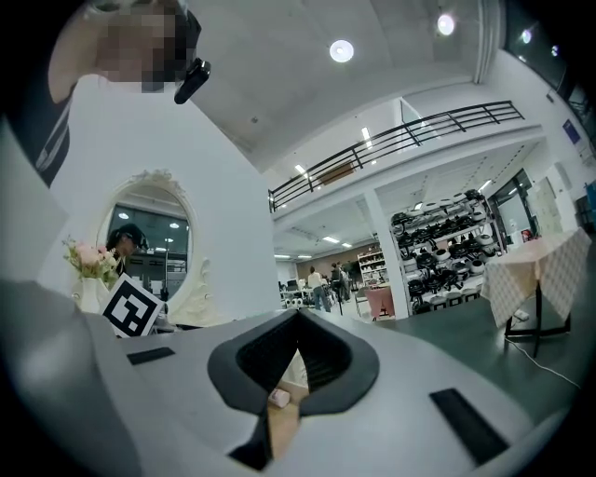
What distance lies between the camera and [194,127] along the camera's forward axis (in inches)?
27.73

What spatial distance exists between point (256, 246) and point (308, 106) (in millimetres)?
4155

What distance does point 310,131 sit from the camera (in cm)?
341.2

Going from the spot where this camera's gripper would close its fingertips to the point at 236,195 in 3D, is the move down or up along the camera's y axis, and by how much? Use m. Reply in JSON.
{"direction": "up", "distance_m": 0.364}

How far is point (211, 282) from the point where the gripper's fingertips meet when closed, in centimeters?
69.6

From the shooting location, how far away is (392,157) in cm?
208.2

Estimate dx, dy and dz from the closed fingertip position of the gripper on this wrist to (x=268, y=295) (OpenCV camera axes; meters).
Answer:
(-0.211, 0.367, 0.861)

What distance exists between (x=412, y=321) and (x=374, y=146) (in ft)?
11.413

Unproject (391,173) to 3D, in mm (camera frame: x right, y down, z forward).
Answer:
(1668, -1155, 2133)

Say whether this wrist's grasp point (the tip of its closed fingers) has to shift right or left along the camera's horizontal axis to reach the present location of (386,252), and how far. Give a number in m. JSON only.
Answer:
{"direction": "right", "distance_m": 1.443}

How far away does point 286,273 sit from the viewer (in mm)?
5352

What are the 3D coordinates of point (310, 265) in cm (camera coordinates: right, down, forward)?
(48.6, 110.8, 567.1)

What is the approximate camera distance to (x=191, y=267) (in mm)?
570

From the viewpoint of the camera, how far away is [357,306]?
3.119 m

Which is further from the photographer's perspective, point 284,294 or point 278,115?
point 284,294

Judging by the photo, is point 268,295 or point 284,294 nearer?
point 268,295

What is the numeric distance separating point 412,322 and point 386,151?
3255mm

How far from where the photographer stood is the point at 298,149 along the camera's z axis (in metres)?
4.129

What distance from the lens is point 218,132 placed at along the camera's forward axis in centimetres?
91.4

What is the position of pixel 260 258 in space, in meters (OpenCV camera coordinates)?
(-0.282, 0.151, 1.008)

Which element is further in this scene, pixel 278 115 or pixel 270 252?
pixel 278 115

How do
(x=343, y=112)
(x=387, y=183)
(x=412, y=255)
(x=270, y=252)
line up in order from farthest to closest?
(x=343, y=112)
(x=387, y=183)
(x=412, y=255)
(x=270, y=252)

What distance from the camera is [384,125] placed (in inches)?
129.26

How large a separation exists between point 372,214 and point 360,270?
386.7cm

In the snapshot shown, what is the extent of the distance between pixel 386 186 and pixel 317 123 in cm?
265.4

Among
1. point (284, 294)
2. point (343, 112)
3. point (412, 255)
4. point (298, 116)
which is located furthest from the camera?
point (284, 294)

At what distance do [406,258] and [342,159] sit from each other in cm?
247.0
